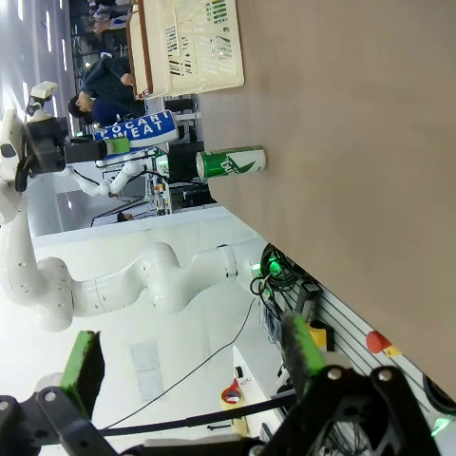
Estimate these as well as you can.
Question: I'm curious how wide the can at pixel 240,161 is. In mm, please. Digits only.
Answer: 48

